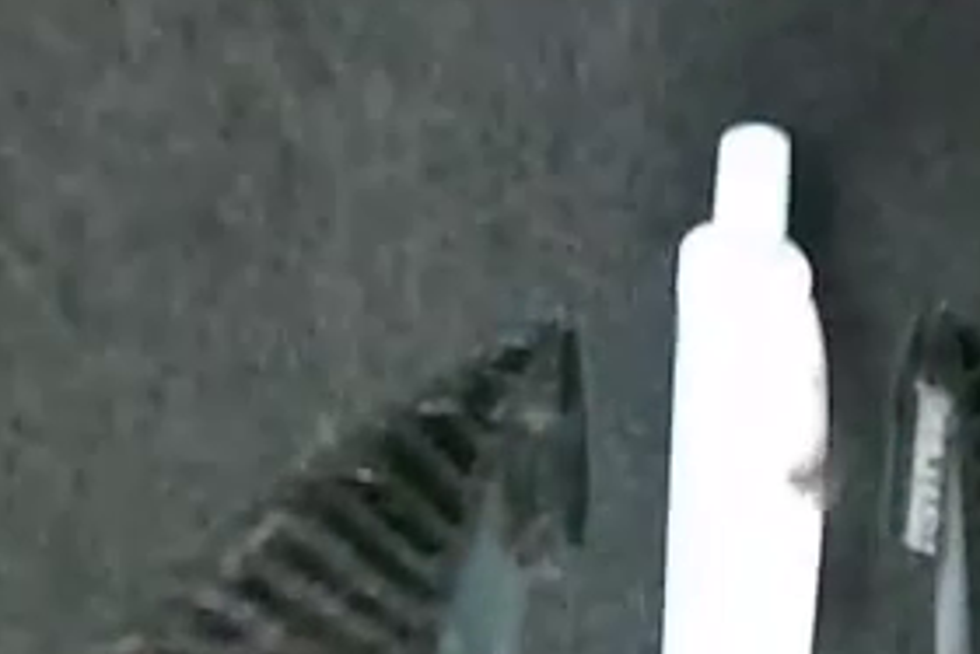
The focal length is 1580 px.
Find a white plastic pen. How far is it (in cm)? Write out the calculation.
Location: (747, 494)
Endpoints: (667, 566), (817, 573)
Span in the image = sqrt((817 - 667)^2 + (573 - 566)^2) = 150 px
Real span ≈ 1.2 cm
Distance from the camera = focal length * real span / span in the image = 1580 * 1.2 / 150 = 12.6 cm
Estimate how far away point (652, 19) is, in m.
0.131
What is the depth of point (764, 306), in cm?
12.4
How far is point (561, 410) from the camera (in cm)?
12.1
